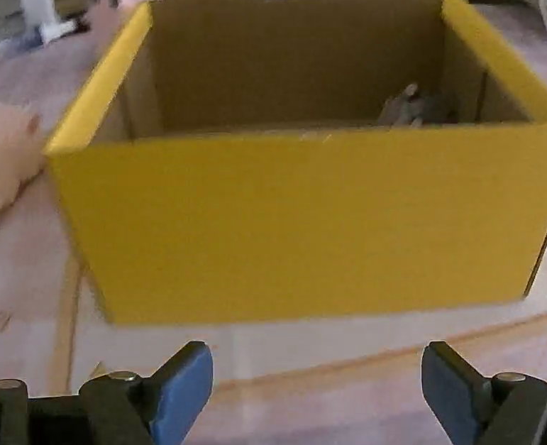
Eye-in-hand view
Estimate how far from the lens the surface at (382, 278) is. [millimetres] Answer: Roughly 266 millimeters
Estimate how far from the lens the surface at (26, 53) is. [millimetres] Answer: Roughly 632 millimeters
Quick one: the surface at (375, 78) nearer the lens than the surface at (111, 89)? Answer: No
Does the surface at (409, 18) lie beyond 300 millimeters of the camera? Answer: Yes
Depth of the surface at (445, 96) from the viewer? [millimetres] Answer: Roughly 402 millimeters
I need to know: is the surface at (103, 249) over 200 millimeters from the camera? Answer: Yes
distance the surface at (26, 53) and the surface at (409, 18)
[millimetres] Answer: Roughly 509 millimeters
